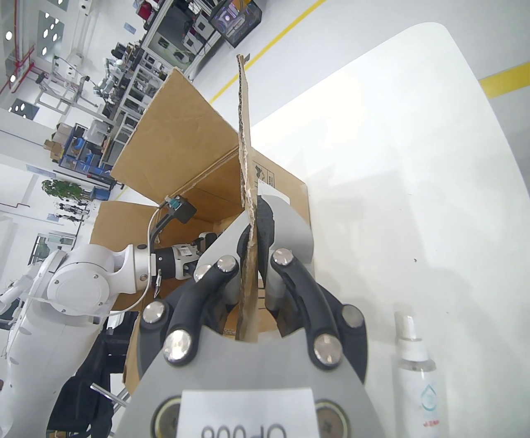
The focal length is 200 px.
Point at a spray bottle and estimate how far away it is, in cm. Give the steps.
Position in the image: (418, 373)
Edges: (395, 375), (436, 374)
Apparent span = √((436 − 395)² + (375 − 374)²) = 41 px
Physical span ≈ 4.2 cm
Depth = focal length × physical span ÷ apparent span = 200 × 4.2 ÷ 41 = 20.5 cm
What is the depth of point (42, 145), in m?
4.49
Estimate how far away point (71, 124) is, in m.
4.78
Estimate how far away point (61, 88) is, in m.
4.33
